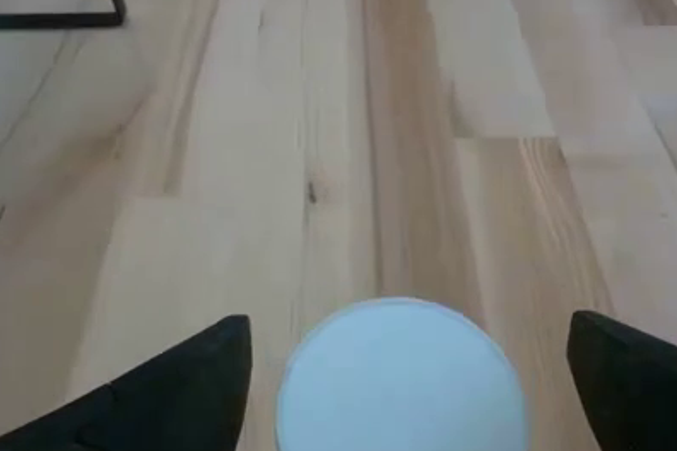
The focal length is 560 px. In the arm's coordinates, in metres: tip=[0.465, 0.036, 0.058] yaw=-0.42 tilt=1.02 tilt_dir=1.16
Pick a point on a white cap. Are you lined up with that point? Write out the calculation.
White cap: pixel (402, 417)
Going straight down, the gripper lands at: (410, 339)
Gap right in the picture ≈ -0.002 m
Gap up in the picture ≈ -0.017 m
Picture right, in the arm's axes = (cos(yaw), sin(yaw)) = (cos(-0.42), sin(-0.42)) = (0.913, -0.408)
Picture up, in the arm's axes = (-sin(yaw), cos(yaw)) = (0.408, 0.913)
Move = gap right * picture right + gap up * picture up = -0.002 * (0.913, -0.408) + (-0.017) * (0.408, 0.913) = (-0.009, -0.015) m
New position = tip + move = (0.465, 0.036) + (-0.009, -0.015) = (0.456, 0.021) m
Distance to move = sqrt((-0.009)^2 + (-0.015)^2) = 0.017 m
Lined up (within 0.02 m)? 0.017 < 0.02, so yes
